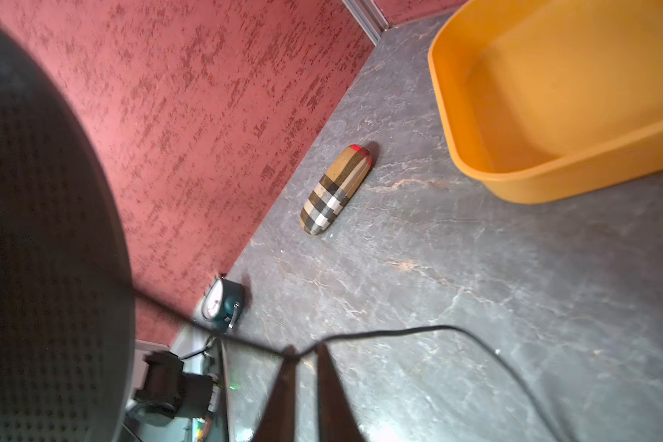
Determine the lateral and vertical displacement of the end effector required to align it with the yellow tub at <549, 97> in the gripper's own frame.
9.5 inches to the right / 3.0 inches up.

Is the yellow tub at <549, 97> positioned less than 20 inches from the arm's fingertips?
Yes.

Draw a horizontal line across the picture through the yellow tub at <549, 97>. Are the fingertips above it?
No.

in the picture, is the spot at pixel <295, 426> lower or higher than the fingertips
Lower.

